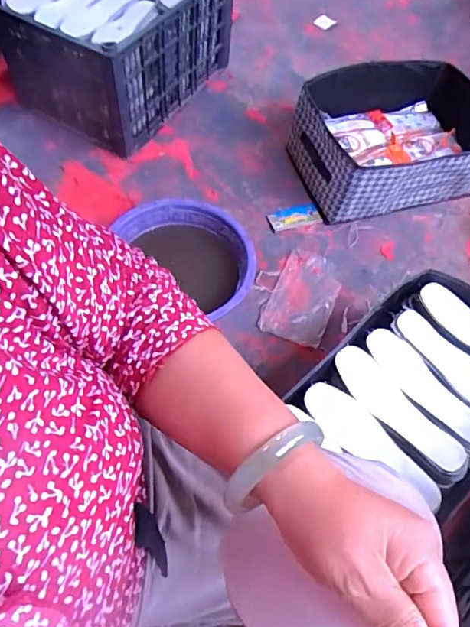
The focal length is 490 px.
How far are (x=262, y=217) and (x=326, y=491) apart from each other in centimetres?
92.2

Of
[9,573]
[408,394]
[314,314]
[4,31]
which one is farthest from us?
[4,31]

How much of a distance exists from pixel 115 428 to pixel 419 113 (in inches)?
48.22

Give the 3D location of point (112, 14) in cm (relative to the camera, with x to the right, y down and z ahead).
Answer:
(-30.2, -73.7, 117.6)

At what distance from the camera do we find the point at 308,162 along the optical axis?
1.13 metres

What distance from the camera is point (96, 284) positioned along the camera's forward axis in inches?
12.50

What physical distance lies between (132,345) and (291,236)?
2.684ft

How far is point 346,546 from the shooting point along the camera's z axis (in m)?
0.25

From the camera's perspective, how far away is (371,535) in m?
0.25

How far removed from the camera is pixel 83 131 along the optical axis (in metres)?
1.28

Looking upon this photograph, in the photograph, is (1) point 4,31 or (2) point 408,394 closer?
(2) point 408,394

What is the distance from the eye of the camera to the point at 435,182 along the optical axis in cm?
106.8

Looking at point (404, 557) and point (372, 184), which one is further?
point (372, 184)

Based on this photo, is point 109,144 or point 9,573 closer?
point 9,573

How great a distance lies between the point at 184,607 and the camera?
0.45 meters

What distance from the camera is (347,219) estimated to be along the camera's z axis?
1103mm

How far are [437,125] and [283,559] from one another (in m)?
1.19

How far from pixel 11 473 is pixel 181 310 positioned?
166 millimetres

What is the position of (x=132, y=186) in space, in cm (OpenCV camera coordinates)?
(-25.5, -31.7, 120.1)

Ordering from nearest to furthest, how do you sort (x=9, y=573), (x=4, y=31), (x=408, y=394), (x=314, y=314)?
1. (x=9, y=573)
2. (x=408, y=394)
3. (x=314, y=314)
4. (x=4, y=31)

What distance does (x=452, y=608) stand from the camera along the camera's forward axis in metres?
0.24

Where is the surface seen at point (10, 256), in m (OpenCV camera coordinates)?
(-0.113, -0.029, 0.244)

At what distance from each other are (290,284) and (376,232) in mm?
240
